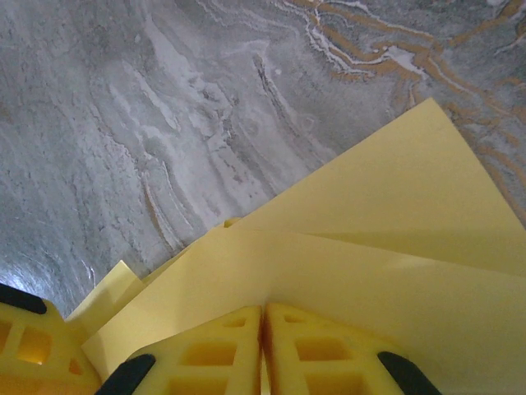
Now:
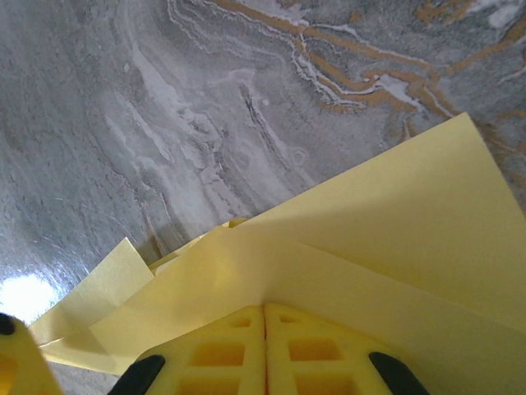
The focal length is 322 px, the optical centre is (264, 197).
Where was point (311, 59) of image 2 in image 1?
[324, 32]
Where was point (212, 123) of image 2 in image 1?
[223, 91]
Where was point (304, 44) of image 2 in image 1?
[318, 18]
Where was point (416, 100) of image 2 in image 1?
[421, 69]
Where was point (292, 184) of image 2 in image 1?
[301, 149]
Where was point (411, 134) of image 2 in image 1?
[415, 100]
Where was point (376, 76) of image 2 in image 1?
[384, 48]
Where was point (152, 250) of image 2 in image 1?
[149, 221]
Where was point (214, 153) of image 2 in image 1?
[223, 121]
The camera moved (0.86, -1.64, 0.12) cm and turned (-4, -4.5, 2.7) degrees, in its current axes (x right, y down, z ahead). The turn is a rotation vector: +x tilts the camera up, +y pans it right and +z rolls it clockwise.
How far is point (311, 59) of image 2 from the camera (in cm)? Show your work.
In image 1: (324, 32)
Lens distortion: small
Without the rotation = (324, 32) rotated by (4, 4.5, -2.7) degrees = (345, -4)
Shift in y = -4 - 59 = -63 px
Pixels from centre = -4 - 197 = -201 px
Depth = (focal length * move down - pixels from centre * move ahead) / shift = (322 * (-1.64) - (-201) * 0.12) / (-63) = (-528.08 - (-24.12)) / (-63) = -503.96 / (-63) = 8.0 cm
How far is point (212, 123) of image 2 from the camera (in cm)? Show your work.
In image 1: (223, 91)
Lens distortion: small
Without the rotation = (223, 91) rotated by (4, 4.5, -2.7) degrees = (242, 68)
Shift in y = 68 - 123 = -55 px
Pixels from centre = 68 - 197 = -129 px
Depth = (focal length * move down - pixels from centre * move ahead) / shift = (322 * (-1.64) - (-129) * 0.12) / (-55) = (-528.08 - (-15.48)) / (-55) = -512.6 / (-55) = 9.3 cm
